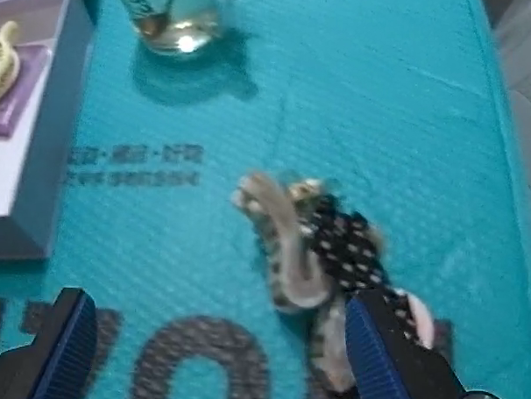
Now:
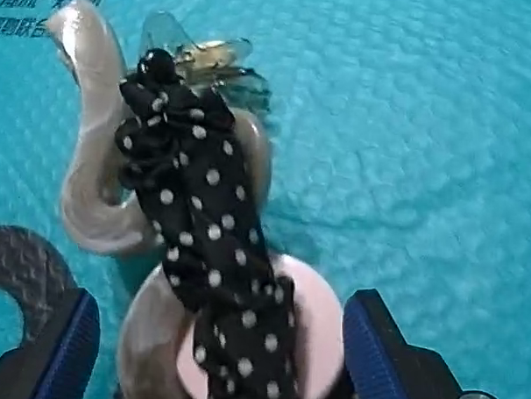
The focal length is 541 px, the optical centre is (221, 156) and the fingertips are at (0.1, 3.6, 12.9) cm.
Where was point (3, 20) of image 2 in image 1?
[121, 174]
